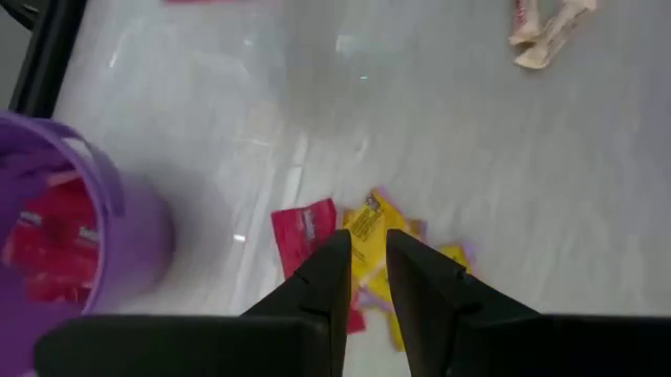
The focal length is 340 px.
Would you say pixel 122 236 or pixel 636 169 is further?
pixel 636 169

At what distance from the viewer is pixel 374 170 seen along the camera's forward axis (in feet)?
0.939

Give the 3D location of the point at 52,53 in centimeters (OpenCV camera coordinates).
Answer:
(-23.2, -11.2, 27.3)

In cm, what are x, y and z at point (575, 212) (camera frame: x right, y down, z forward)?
(20.2, 1.7, 28.7)

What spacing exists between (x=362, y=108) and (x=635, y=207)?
25.0 centimetres

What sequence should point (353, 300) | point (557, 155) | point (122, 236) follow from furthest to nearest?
1. point (557, 155)
2. point (353, 300)
3. point (122, 236)

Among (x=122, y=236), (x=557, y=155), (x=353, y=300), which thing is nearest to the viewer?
(x=122, y=236)

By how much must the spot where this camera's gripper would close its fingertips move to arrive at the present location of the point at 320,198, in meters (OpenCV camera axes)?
(-0.025, -0.014, 0.173)

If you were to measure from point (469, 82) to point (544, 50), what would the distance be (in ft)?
0.222

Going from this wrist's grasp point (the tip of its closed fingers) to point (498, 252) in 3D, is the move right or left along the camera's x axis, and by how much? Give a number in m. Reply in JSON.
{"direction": "right", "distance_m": 0.124}

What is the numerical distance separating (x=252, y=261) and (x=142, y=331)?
252mm

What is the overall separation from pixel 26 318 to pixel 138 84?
0.192m

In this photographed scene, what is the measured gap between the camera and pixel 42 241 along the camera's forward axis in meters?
0.246

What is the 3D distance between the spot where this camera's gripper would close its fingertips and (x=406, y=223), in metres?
0.162

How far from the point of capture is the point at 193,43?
11.44 inches

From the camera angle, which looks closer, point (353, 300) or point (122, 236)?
point (122, 236)

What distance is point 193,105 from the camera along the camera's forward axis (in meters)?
0.287

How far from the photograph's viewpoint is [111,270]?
17.6 cm

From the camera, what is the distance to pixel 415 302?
0.080m

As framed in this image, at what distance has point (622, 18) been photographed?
0.302m

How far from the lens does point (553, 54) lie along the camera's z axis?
0.946ft

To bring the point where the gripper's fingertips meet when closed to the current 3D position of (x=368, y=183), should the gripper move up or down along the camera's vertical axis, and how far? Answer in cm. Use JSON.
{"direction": "up", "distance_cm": 2.6}

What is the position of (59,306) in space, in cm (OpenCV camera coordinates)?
(-20.4, 8.4, 24.6)

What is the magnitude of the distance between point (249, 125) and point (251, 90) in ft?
0.099

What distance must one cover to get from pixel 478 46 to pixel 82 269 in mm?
363

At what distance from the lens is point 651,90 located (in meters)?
0.297
